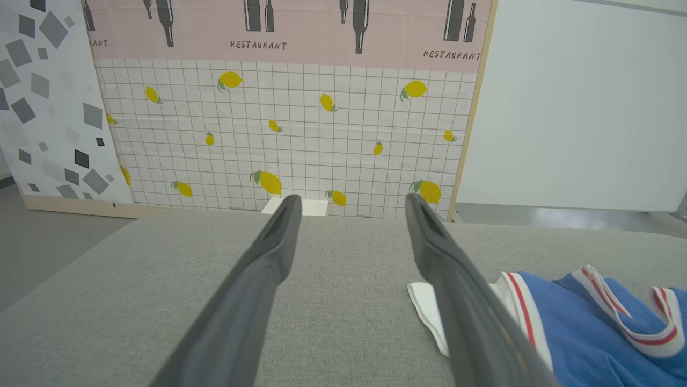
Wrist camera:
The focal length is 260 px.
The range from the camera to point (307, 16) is 76 cm.
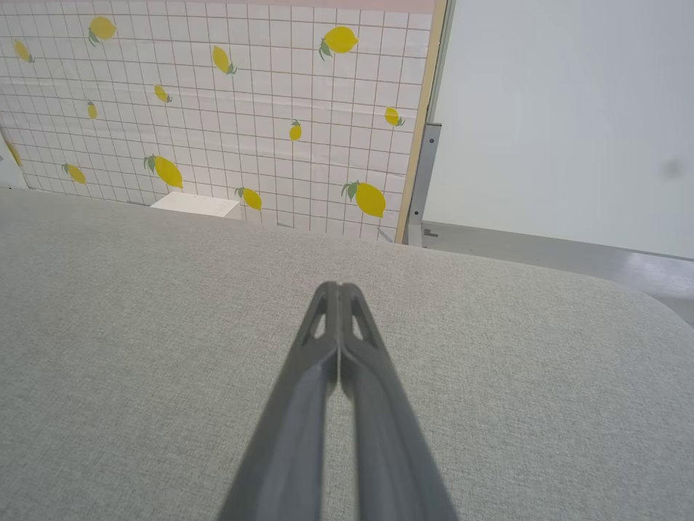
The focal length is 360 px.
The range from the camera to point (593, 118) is 92 cm.
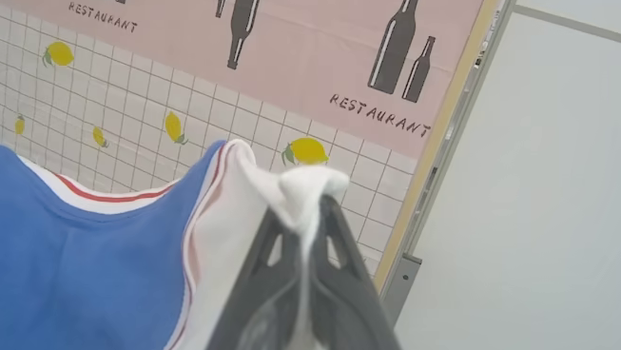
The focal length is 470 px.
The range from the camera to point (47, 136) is 105 cm.
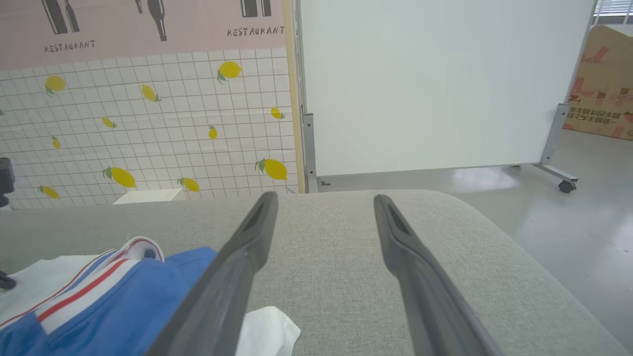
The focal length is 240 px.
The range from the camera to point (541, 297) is 23 cm.
